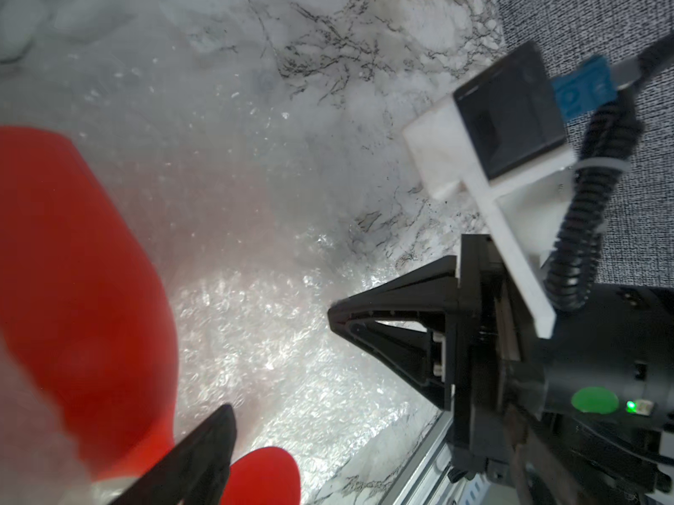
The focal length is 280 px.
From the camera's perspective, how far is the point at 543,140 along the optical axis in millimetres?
70

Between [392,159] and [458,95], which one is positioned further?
[392,159]

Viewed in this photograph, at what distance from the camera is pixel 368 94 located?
0.232 m

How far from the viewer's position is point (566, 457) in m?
0.059

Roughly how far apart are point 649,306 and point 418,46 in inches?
10.33

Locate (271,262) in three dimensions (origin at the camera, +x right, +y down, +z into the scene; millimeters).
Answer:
(-42, 7, 194)

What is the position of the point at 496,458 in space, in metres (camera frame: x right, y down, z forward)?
(0.056, 0.068, 0.093)

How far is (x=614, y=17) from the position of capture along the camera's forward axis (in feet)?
1.025

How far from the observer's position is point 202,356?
0.173 metres

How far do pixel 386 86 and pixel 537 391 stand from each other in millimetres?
238

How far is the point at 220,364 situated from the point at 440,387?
12.9cm

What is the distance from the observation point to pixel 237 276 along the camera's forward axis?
0.183 meters

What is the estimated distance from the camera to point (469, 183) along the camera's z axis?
0.263ft

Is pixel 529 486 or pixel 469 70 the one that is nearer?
pixel 529 486

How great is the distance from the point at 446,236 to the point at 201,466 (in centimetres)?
26.3

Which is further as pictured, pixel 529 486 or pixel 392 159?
pixel 392 159

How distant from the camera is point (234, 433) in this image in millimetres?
103
